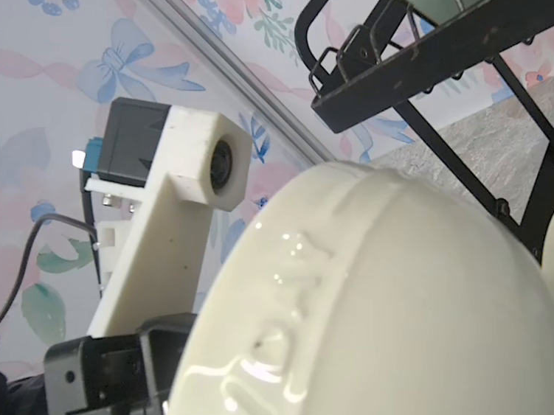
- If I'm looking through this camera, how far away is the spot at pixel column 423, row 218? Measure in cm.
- Depth: 8.2 centimetres.
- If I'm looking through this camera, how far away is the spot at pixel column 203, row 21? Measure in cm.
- Depth: 86.9 centimetres.
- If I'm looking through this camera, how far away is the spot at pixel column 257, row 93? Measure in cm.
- Depth: 89.8 centimetres.
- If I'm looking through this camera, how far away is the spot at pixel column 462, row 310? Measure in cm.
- Depth: 7.4 centimetres.
